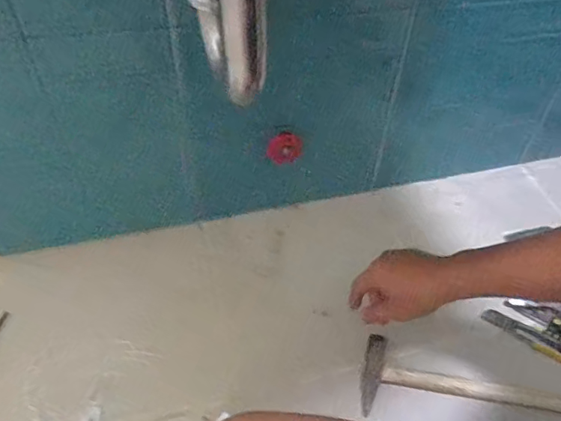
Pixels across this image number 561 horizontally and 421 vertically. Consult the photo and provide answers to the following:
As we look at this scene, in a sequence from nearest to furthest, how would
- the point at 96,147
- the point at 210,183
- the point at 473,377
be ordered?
the point at 473,377
the point at 96,147
the point at 210,183

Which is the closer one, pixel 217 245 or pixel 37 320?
pixel 37 320

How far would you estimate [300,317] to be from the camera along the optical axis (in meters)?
0.70

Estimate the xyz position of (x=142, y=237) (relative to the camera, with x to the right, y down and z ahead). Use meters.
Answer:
(-0.214, 0.043, 0.774)

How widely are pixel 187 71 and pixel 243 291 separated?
319mm

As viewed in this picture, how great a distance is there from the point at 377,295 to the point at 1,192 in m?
0.52

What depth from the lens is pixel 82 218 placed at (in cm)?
75.5

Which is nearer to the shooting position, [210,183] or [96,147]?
[96,147]

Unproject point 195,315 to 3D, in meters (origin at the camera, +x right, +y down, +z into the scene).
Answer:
(-0.119, 0.148, 0.698)

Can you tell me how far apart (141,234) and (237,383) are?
283 mm

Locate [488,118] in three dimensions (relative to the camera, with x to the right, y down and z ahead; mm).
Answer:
(389, -172, 899)

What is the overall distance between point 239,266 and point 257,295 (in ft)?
0.19

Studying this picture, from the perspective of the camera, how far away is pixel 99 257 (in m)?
0.75

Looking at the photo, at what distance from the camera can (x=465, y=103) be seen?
0.86m

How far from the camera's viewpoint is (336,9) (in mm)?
655

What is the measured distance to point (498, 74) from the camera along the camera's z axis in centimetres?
82.2

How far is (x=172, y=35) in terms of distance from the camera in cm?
57.7

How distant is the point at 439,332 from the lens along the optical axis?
68.1 centimetres

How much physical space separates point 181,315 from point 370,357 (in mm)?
267

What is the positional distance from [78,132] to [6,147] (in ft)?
0.29

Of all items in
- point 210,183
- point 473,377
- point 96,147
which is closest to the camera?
point 473,377

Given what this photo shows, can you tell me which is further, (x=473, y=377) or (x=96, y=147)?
(x=96, y=147)

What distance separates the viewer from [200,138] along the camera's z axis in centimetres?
70.8
